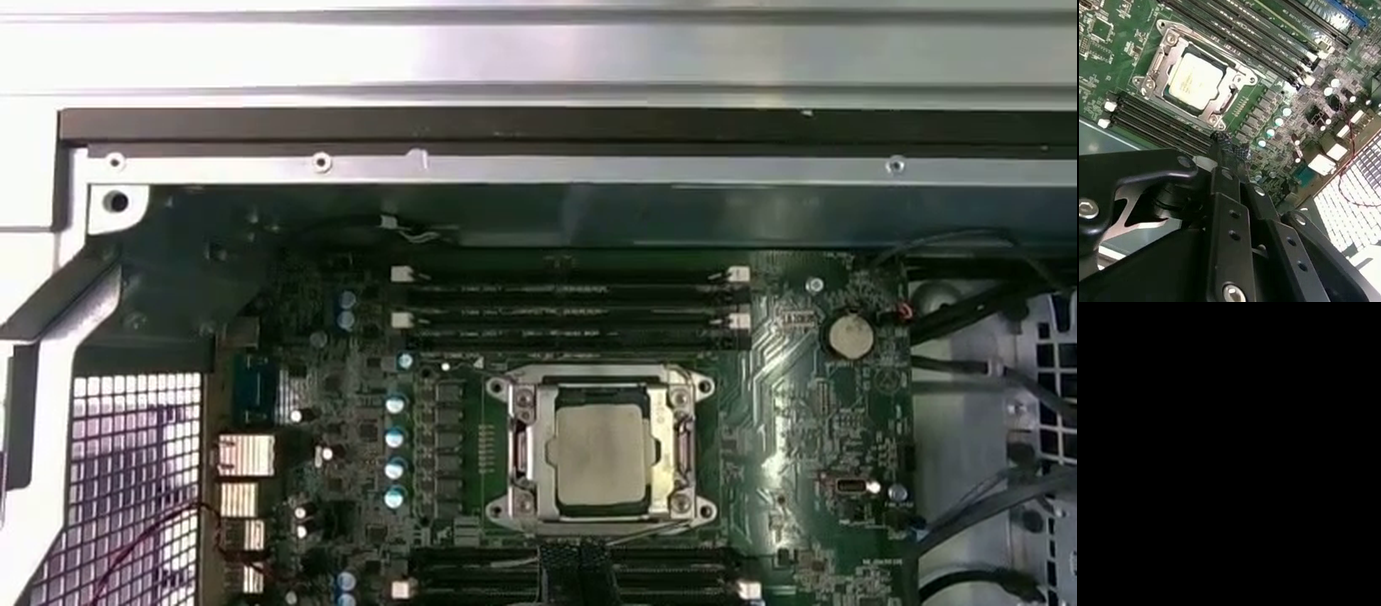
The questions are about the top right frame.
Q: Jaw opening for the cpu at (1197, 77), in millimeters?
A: 46
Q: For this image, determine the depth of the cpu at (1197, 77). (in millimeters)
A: 265
